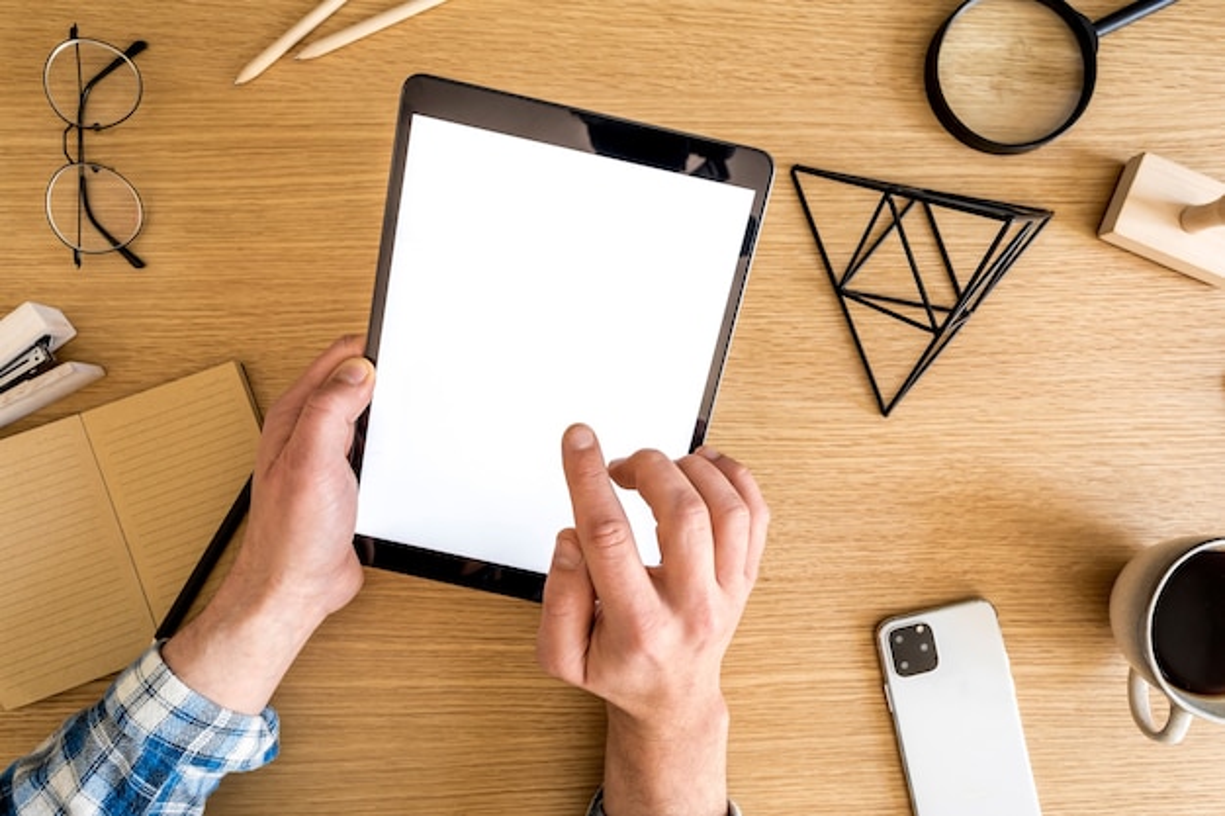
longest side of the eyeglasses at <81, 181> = 121 mm
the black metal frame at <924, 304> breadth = 123 mm
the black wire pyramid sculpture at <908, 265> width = 127 mm
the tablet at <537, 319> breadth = 183 mm
